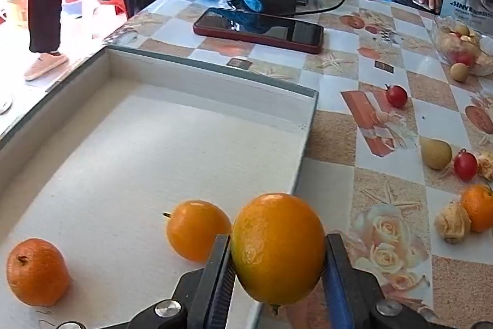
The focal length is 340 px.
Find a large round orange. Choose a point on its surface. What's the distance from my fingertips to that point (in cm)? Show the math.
Where the fingertips would meet: at (276, 248), depth ≈ 13.1 cm
Large round orange: at (278, 250), depth ≈ 9.5 cm
Forward = object depth - fingertip depth = 9.5 - 13.1 = -3.6 cm
Right of the fingertips ≈ 0.1 cm
Down from the fingertips ≈ -0.9 cm
Total distance = sqrt(forward^2 + right^2 + down^2) = sqrt((-3.6)^2 + 0.1^2 + (-0.9)^2) = 3.7 cm
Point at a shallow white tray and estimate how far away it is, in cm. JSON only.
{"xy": [187, 72], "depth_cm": 28.3}
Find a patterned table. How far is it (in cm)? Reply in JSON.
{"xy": [395, 137], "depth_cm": 29.3}
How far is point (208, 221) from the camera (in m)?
0.17
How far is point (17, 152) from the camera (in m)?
0.20
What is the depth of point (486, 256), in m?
0.21
